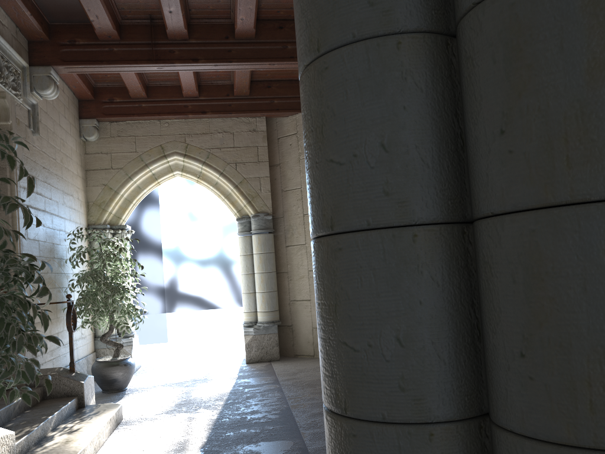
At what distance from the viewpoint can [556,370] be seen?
51 centimetres

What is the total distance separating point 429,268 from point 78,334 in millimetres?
5388

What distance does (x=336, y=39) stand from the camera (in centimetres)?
66

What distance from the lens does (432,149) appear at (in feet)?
2.04

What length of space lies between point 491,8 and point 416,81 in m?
0.11

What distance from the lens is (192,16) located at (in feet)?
15.1

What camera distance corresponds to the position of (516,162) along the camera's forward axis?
0.53 m

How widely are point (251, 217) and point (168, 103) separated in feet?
5.33

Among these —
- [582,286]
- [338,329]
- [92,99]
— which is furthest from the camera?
[92,99]

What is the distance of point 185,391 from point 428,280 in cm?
461

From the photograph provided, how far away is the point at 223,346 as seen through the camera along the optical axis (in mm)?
7877

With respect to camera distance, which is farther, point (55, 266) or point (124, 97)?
point (124, 97)

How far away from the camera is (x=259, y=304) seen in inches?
246

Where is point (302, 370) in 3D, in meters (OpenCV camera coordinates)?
(0.00, 1.24, 5.45)

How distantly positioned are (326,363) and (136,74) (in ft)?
17.6

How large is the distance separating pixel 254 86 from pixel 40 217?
2.93m

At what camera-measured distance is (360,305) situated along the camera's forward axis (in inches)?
25.1

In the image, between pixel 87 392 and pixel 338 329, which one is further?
pixel 87 392

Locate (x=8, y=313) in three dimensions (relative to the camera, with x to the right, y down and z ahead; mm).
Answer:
(-1049, 220, 1868)

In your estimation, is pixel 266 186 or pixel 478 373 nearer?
pixel 478 373

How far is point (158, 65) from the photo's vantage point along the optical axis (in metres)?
4.62

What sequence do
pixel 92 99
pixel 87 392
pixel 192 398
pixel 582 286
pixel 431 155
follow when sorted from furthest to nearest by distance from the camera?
pixel 92 99, pixel 192 398, pixel 87 392, pixel 431 155, pixel 582 286

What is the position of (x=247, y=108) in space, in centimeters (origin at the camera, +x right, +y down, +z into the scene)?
(-65, -169, 620)
